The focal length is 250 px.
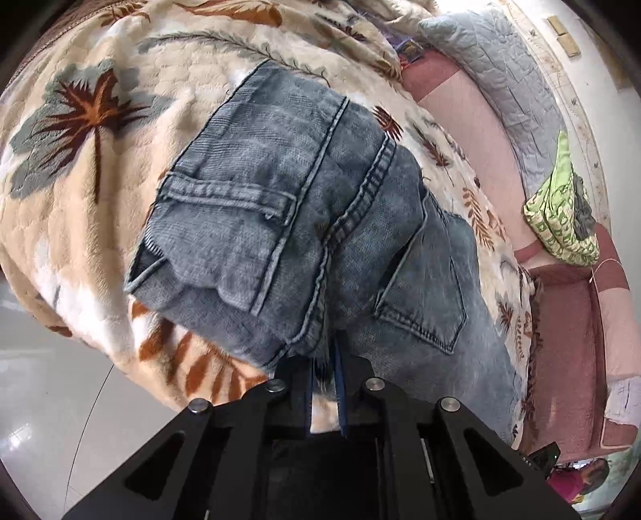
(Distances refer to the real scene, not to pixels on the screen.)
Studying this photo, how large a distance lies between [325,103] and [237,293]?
0.123 m

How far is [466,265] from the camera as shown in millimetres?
229

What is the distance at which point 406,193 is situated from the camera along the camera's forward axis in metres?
0.140

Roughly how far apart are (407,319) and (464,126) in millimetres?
650

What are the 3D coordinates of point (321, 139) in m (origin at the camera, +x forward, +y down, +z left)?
(0.116, -0.071, -0.001)

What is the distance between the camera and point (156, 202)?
8.4 centimetres

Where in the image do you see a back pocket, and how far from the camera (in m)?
(425, 288), 0.161 m

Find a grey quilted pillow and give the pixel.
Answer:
(501, 80)

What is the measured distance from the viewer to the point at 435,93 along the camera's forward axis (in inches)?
18.08

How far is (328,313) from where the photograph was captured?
11.2 centimetres

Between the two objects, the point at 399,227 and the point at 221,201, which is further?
the point at 399,227

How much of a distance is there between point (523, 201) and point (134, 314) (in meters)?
0.899

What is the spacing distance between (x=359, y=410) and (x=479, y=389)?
0.289 meters

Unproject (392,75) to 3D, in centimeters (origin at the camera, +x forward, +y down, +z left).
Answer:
(40.9, -46.0, -16.6)

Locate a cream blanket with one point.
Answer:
(80, 248)

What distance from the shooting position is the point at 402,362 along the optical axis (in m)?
0.144

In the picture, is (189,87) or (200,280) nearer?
(200,280)

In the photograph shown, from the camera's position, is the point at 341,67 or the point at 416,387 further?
the point at 341,67

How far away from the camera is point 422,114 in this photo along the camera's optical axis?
444mm

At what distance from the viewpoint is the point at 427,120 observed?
1.460 ft
